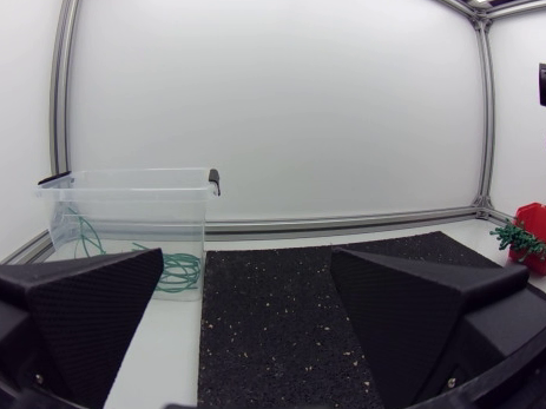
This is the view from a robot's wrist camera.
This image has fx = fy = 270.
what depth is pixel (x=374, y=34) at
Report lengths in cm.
58.9 cm.
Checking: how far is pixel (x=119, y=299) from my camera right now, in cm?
About 6.9 cm.
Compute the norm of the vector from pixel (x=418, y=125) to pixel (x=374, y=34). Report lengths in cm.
Best guess: 28.9 cm.
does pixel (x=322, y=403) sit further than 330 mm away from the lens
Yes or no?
No.
